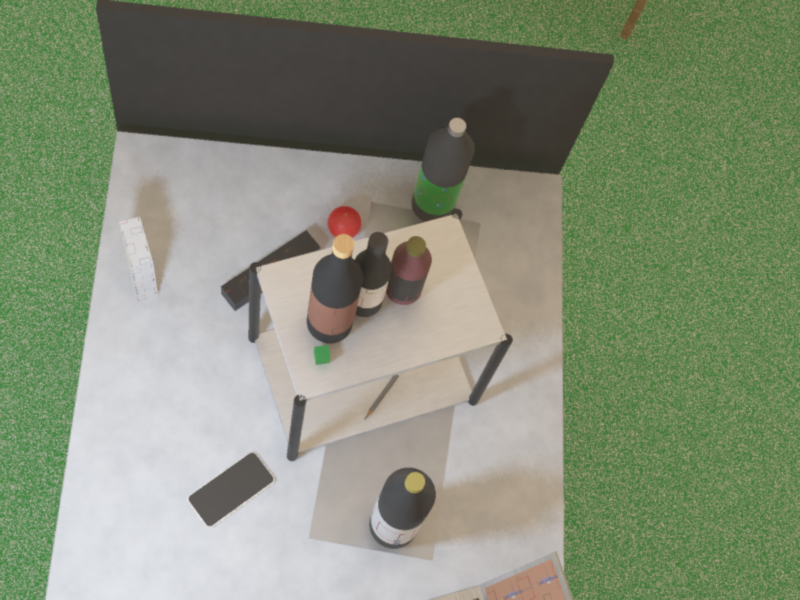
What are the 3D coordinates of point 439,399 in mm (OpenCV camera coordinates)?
(74, 186, 2359)

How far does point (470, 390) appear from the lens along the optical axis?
7.787 ft

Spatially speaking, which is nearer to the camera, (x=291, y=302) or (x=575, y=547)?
(x=291, y=302)

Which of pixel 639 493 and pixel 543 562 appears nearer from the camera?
pixel 543 562

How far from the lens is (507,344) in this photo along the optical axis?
2078 mm

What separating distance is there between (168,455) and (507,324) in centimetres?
69.3

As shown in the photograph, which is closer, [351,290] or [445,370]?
[351,290]

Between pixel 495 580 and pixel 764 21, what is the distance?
226.0cm

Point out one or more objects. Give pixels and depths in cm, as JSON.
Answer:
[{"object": "phone", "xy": [230, 489], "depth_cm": 225.6}]

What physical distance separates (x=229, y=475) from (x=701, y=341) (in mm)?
1567

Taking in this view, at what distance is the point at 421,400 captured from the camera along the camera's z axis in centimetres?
235.4

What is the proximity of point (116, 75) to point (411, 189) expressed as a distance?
24.25 inches

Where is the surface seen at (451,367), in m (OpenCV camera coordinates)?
(0.098, 0.128, 2.387)

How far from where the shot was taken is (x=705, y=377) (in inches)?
130.49

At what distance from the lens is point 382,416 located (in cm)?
233.3

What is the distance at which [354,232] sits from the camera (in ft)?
8.014

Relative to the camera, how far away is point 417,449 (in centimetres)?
233.2

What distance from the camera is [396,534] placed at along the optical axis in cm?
214.6
